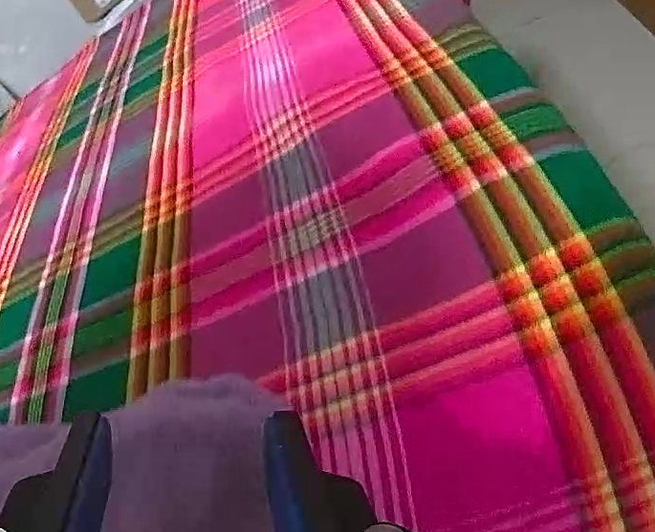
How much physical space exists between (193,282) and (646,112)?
1195 millimetres

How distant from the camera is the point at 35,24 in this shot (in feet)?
4.276

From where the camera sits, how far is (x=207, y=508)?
14.1 cm

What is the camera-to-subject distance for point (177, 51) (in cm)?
44.8

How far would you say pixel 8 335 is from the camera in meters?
0.297

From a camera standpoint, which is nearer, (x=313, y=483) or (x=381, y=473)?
(x=313, y=483)

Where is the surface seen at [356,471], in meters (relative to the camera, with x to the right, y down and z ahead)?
(0.010, 0.056, 0.157)

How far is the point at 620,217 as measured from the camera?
0.164 metres

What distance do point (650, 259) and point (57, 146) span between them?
0.449m

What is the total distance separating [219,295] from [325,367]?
66 millimetres

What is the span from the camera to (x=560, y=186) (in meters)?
0.181

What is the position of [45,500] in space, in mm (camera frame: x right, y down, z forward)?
(-46, 40, 86)

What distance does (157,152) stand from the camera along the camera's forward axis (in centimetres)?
34.5

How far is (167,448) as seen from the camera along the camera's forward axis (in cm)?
14.9

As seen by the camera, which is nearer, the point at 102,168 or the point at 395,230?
the point at 395,230

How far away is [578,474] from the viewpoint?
0.128 m

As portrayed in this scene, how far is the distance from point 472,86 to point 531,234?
0.281 ft

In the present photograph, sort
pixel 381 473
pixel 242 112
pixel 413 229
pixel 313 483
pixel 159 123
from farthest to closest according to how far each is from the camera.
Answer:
pixel 159 123 > pixel 242 112 > pixel 413 229 > pixel 381 473 > pixel 313 483

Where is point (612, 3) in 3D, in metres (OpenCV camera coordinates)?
(0.811, -0.690, 1.358)

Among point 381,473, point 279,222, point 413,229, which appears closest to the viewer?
point 381,473

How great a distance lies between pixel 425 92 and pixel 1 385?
254 millimetres

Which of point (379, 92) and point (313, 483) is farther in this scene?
point (379, 92)

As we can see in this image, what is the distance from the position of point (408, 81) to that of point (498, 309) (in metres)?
0.131
